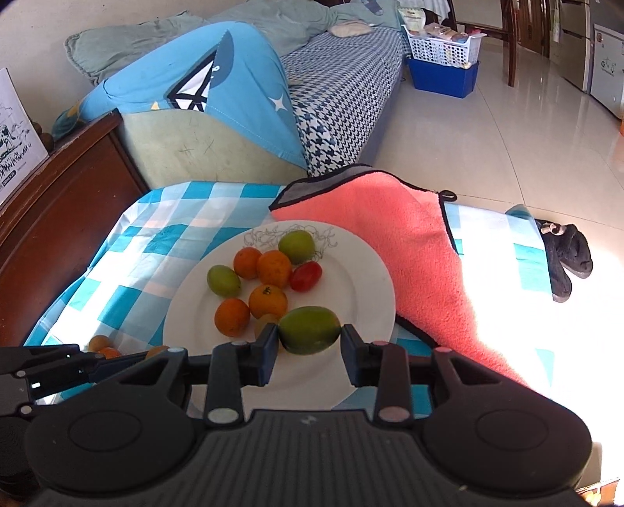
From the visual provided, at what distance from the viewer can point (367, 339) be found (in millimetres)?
201

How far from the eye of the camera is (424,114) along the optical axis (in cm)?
115.8

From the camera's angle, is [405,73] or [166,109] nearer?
[166,109]

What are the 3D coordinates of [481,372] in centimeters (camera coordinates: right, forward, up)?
(5.0, 6.9, -3.2)

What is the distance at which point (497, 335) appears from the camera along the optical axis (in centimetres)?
16.5

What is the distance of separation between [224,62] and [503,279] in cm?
37.4

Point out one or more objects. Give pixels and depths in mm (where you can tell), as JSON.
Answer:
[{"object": "green oval fruit", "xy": [310, 330], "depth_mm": 137}, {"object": "dark wooden cabinet", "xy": [59, 218]}, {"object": "pink towel", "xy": [410, 242], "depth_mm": 230}, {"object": "white plate", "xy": [351, 281], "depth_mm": 244}]

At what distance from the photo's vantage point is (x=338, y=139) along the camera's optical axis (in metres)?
0.469

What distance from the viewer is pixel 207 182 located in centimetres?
42.5

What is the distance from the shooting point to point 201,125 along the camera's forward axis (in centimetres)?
35.3

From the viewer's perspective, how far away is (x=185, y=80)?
298 millimetres

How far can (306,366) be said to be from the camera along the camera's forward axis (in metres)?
0.203

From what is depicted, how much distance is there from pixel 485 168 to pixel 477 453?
1.044 meters

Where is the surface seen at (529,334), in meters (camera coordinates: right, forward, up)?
(0.180, 0.181, -0.059)

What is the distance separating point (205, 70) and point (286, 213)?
0.692ft

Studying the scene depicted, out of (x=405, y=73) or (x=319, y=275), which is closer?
(x=319, y=275)

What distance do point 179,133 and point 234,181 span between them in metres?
0.117

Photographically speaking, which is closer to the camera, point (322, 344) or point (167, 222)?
point (322, 344)
